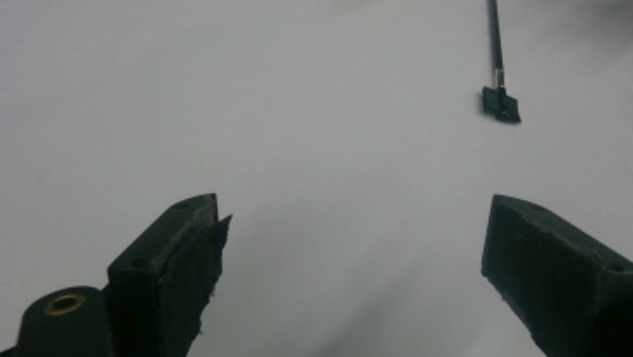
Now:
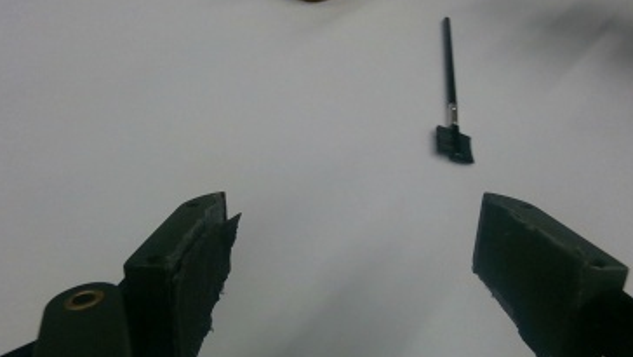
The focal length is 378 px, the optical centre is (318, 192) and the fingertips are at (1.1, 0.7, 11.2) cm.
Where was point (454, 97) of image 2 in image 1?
[501, 63]
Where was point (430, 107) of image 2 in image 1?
[475, 70]
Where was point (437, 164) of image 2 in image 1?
[481, 122]
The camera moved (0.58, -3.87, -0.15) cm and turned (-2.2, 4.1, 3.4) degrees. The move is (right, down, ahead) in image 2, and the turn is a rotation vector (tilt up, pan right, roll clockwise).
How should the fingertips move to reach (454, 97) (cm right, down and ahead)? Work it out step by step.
Match in image 1: (501, 63)
Lens distortion: small
With the camera's turn undone = (501, 63) rotated by (2.2, -4.1, -3.4) degrees = (463, 41)
Shift in y = 41 - 97 = -56 px
Pixels from centre = 41 - 192 = -151 px
Depth = (focal length · move down - pixels from centre · move ahead) / shift = (378 · (-3.87) - (-151) · (-0.15)) / (-56) = (-1462.86 - 22.65) / (-56) = -1485.51 / (-56) = 26.5 cm
Right of the camera = (x - centre x) · depth / focal length = (454 - 318) · 26.5 / 378 = 9.5 cm
Down from the camera = (y - centre y) · depth / focal length = (97 - 192) · 26.5 / 378 = -6.7 cm
From the fingertips = (right, down, depth) - fingertips = (9.5, -6.7, 26.5) - (1.1, 0.7, 11.2) = (8.4, -7.4, 15.3) cm
Is that point where the fingertips would close? no
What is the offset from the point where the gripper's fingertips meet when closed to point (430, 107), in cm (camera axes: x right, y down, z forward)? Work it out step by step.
Match in image 1: (475, 70)
Lens distortion: small
With the camera's turn undone = (475, 70) rotated by (2.2, -4.1, -3.4) degrees = (438, 49)
Shift in y = 49 - 107 = -58 px
Pixels from centre = 49 - 192 = -143 px
Depth = (focal length · move down - pixels from centre · move ahead) / shift = (378 · (-3.87) - (-143) · (-0.15)) / (-58) = (-1462.86 - 21.45) / (-58) = -1484.31 / (-58) = 25.6 cm
Right of the camera = (x - centre x) · depth / focal length = (430 - 318) · 25.6 / 378 = 7.6 cm
Down from the camera = (y - centre y) · depth / focal length = (107 - 192) · 25.6 / 378 = -5.8 cm
From the fingertips = (right, down, depth) - fingertips = (7.6, -5.8, 25.6) - (1.1, 0.7, 11.2) = (6.5, -6.5, 14.4) cm
Is that point where the fingertips would close? no
